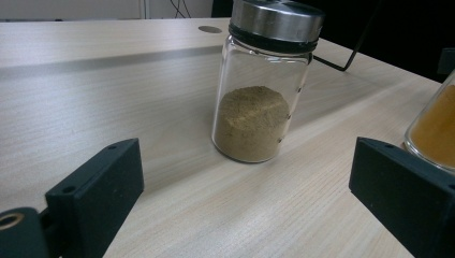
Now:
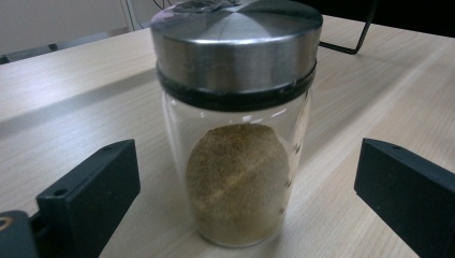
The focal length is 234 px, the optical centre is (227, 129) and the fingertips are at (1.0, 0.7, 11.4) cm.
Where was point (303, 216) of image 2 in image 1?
[290, 156]
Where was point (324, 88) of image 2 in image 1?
[316, 88]
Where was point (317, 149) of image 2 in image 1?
[305, 123]
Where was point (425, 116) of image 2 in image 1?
[385, 118]
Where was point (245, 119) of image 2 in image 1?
[272, 61]
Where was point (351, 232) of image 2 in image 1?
[321, 168]
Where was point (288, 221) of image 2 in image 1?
[279, 156]
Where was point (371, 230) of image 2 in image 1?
[334, 170]
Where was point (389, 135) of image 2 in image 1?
[357, 124]
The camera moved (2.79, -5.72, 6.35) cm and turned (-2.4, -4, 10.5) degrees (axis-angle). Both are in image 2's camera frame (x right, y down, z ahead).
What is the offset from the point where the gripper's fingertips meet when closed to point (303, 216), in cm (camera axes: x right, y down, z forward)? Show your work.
Match in image 1: (290, 156)
Lens distortion: small
With the camera's turn undone = (290, 156) rotated by (2.4, 4, -10.5) degrees = (311, 133)
Parallax in y = 133 - 216 = -83 px
Pixels from centre = 133 - 129 = 4 px
Depth = (focal length × move down - pixels from centre × move ahead) / parallax = (234 × (-5.72) - 4 × 6.35) / (-83) = (-1338.48 - 25.4) / (-83) = -1363.88 / (-83) = 16.4 cm
Right of the camera = (x - centre x) × depth / focal length = (303 - 227) × 16.4 / 234 = 5.3 cm
Down from the camera = (y - centre y) × depth / focal length = (216 - 129) × 16.4 / 234 = 6.1 cm
Offset = (right, down, depth) - fingertips = (5.3, 6.1, 16.4) - (1.0, 0.7, 11.4) = (4.3, 5.4, 5.0) cm
Would the fingertips close on that exact spot? no
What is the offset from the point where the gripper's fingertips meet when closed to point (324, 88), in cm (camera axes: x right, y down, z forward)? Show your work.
Match in image 1: (316, 88)
Lens distortion: small
With the camera's turn undone = (316, 88) rotated by (2.4, 4, -10.5) degrees = (326, 59)
Parallax in y = 59 - 88 = -29 px
Pixels from centre = 59 - 129 = -70 px
Depth = (focal length × move down - pixels from centre × move ahead) / parallax = (234 × (-5.72) - (-70) × 6.35) / (-29) = (-1338.48 - (-444.5)) / (-29) = -893.98 / (-29) = 30.8 cm
Right of the camera = (x - centre x) × depth / focal length = (324 - 227) × 30.8 / 234 = 12.8 cm
Down from the camera = (y - centre y) × depth / focal length = (88 - 129) × 30.8 / 234 = -5.4 cm
Offset = (right, down, depth) - fingertips = (12.8, -5.4, 30.8) - (1.0, 0.7, 11.4) = (11.8, -6.1, 19.4) cm
Would the fingertips close on that exact spot? no
